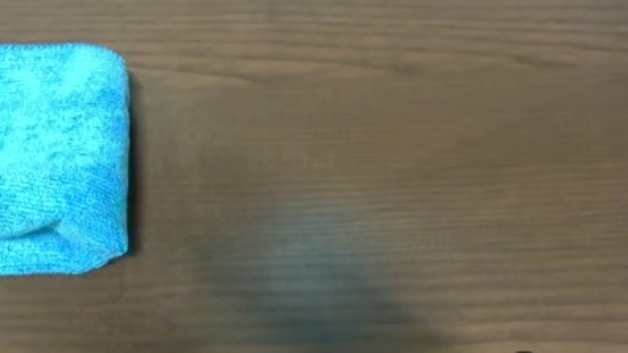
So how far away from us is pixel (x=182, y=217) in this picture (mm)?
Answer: 240 mm
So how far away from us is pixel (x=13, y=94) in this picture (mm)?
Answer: 235 mm
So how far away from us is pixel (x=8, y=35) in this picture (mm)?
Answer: 311 mm
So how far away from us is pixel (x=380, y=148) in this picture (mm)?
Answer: 281 mm
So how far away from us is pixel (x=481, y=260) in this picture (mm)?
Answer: 244 mm
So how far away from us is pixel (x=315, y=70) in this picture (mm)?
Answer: 315 mm
